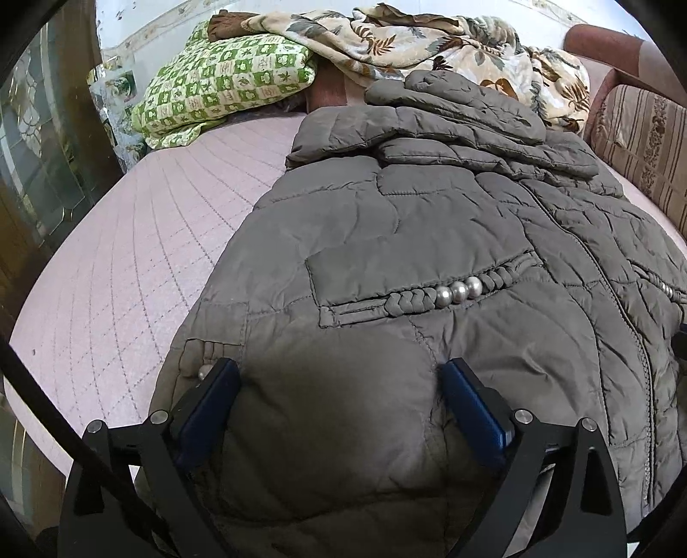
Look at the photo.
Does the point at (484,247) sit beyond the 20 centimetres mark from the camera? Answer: No
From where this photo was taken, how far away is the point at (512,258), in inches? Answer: 5.2 inches
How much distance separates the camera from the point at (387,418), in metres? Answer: 0.091 metres
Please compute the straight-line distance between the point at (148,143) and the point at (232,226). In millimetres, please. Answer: 629 millimetres
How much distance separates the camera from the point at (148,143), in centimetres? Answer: 51.4 centimetres
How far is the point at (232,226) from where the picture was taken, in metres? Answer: 0.232 metres
